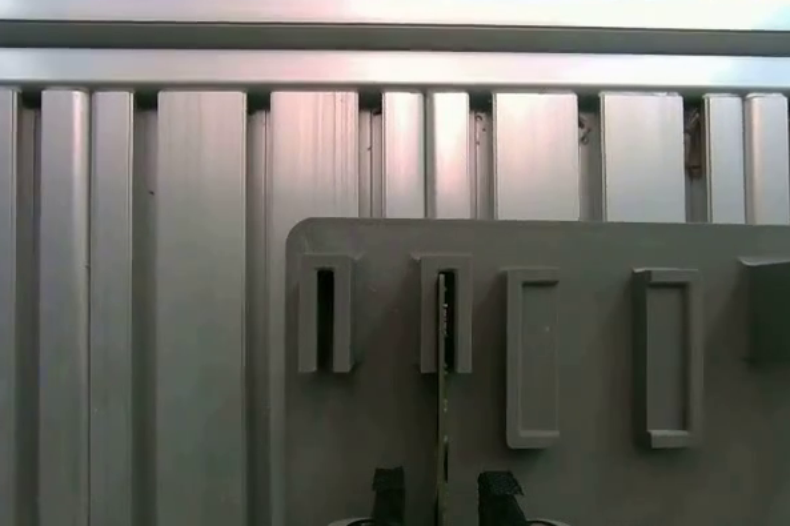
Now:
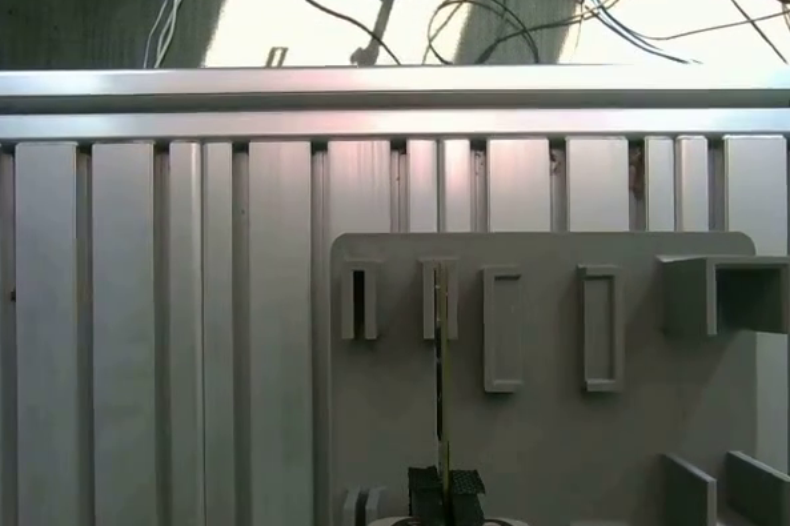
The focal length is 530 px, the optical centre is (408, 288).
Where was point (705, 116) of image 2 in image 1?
[784, 67]
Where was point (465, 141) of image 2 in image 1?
[463, 96]
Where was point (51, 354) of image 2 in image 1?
out of view
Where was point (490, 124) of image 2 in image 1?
[499, 72]
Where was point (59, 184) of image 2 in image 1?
out of view
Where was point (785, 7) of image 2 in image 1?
hidden
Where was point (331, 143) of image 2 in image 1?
[275, 94]
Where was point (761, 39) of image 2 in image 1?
hidden
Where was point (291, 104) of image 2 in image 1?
[220, 42]
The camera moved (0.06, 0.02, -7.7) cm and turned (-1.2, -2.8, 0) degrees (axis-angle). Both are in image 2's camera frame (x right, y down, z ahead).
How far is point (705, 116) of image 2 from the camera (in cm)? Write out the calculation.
Same point in image 1: (784, 67)
Lens distortion: small
With the camera's turn undone = (784, 67) rotated by (1.2, 2.8, 0) degrees = (828, 45)
Shift in x = 828 − 705 = 123 px
Pixels from centre = 828 − 408 = 420 px
Depth = (focal length × move right − pixels from centre × move ahead) ÷ shift = (530 × 0.06 − 420 × (-7.7)) ÷ 123 = (31.8 − (-3234)) ÷ 123 = 3265.8 ÷ 123 = 26.6 cm
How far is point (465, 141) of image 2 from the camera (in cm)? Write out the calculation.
Same point in image 1: (463, 96)
Lens distortion: small
With the camera's turn undone = (463, 96) rotated by (1.2, 2.8, 0) degrees = (490, 82)
Shift in y = 82 − 141 = -59 px
Pixels from centre = 82 − 288 = -206 px
Depth = (focal length × move down − pixels from centre × move ahead) ÷ shift = (530 × 0.02 − (-206) × (-7.7)) ÷ (-59) = (10.6 − 1586.2) ÷ (-59) = -1575.6 ÷ (-59) = 26.7 cm
